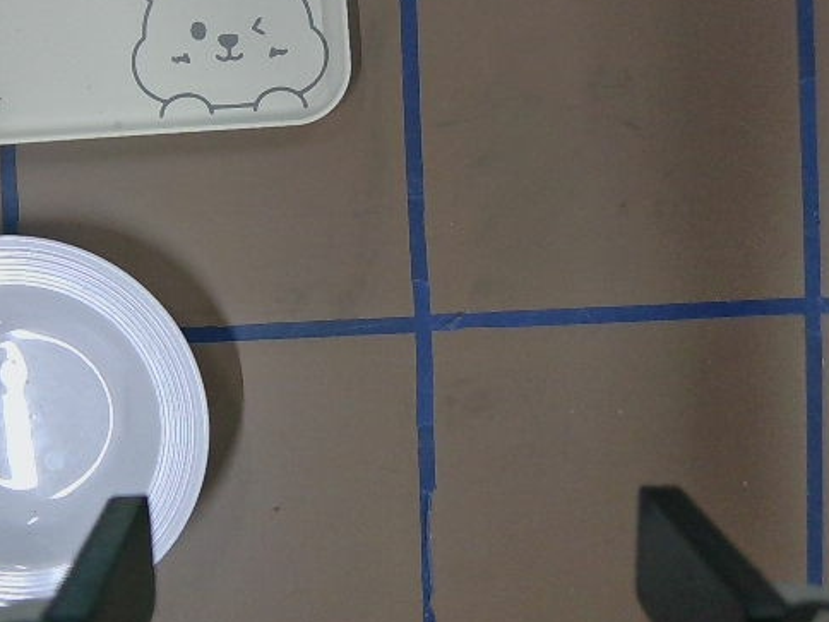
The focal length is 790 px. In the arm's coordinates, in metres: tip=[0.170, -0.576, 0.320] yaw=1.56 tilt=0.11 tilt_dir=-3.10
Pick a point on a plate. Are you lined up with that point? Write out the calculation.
Plate: at (12, 384)
Going straight down, the gripper lands at: (356, 327)
Offset right in the image ≈ -0.207 m
Offset up in the image ≈ -0.031 m
Image right, in the arm's axes = (cos(yaw), sin(yaw)) = (cos(1.56), sin(1.56)) = (0.011, 1.000)
Image up, in the arm's axes = (-sin(yaw), cos(yaw)) = (-1.000, 0.011)
Move = offset right × image right + offset up × image up = -0.207 × (0.011, 1.000) + (-0.031) × (-1.000, 0.011) = (0.029, -0.207) m
New position = tip + move = (0.170, -0.576) + (0.029, -0.207) = (0.199, -0.783) m
Length of the move = √(0.029² + (-0.207)²) = 0.209 m
Lined up (within 0.02 m)? 0.209 ≥ 0.02, so no
